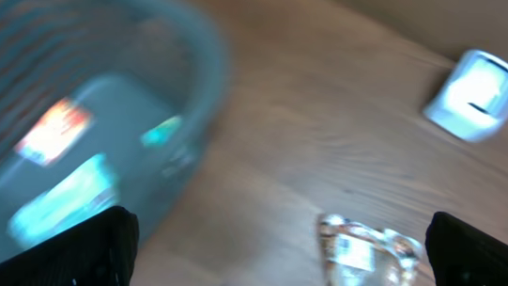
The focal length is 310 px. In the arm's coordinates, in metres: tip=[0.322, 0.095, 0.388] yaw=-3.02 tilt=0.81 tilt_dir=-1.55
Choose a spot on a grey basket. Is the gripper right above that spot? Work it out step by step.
Grey basket: at (89, 39)
Going straight down, the gripper lands at: (249, 226)
Gap right in the picture ≈ -0.233 m
Gap up in the picture ≈ 0.237 m
Picture right, in the arm's axes = (cos(yaw), sin(yaw)) = (cos(-3.02), sin(-3.02)) = (-0.993, -0.121)
Picture up, in the arm's axes = (-sin(yaw), cos(yaw)) = (0.121, -0.993)
Move = gap right × picture right + gap up × picture up = -0.233 × (-0.993, -0.121) + 0.237 × (0.121, -0.993) = (0.260, -0.207) m
Target = tip + move = (0.322, 0.095) + (0.260, -0.207) = (0.582, -0.112) m
Distance to move = √(0.260² + (-0.207)²) = 0.332 m
Lined up (within 0.02 m)? 0.332 ≥ 0.02, so no
